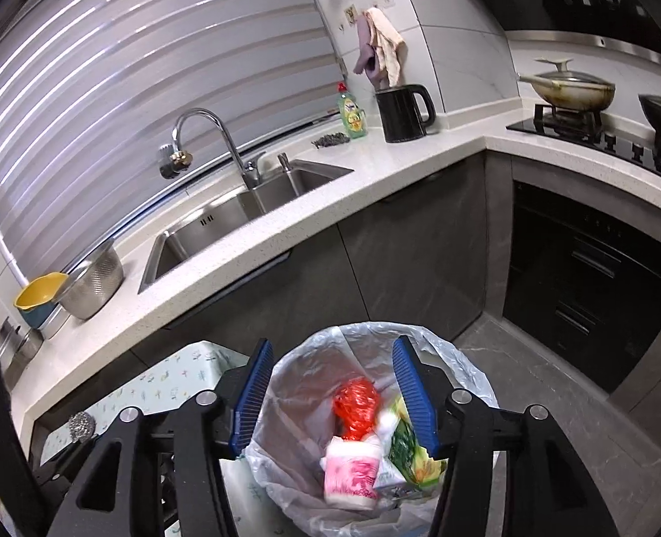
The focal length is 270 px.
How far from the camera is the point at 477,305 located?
983 mm

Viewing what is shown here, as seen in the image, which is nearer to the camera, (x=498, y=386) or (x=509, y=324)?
(x=498, y=386)

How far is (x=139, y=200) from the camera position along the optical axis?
82.1 cm

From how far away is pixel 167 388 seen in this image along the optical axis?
13.51 inches

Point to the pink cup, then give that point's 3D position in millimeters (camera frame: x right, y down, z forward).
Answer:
(352, 478), at (26, 243, 252)

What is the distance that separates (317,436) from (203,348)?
0.23 metres

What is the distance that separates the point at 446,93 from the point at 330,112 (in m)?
0.52

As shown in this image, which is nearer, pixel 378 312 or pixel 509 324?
pixel 378 312

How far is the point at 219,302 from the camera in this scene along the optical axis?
488 millimetres

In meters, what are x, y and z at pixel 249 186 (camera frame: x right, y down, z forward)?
(-0.267, -0.272, 0.853)

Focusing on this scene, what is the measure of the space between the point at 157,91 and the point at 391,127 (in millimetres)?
823

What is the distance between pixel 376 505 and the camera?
231mm

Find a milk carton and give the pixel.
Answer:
(404, 444)

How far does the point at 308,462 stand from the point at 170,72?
1169mm

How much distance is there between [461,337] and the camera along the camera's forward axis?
1030 millimetres

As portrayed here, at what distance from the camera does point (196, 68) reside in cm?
71.2

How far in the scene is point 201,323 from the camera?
48.4 centimetres

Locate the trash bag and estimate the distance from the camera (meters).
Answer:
(473, 378), 0.230 meters

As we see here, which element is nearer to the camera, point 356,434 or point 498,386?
point 356,434

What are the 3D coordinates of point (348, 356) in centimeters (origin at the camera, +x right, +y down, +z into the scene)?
(2.3, 11.4, 34.4)
